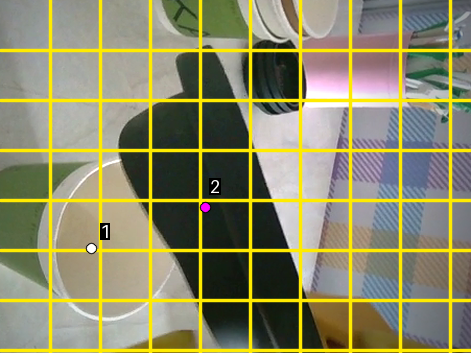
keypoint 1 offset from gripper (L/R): Left: 0.120 m.
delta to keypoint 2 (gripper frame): Left: 0.013 m, up: 0.037 m, back: 0.000 m.
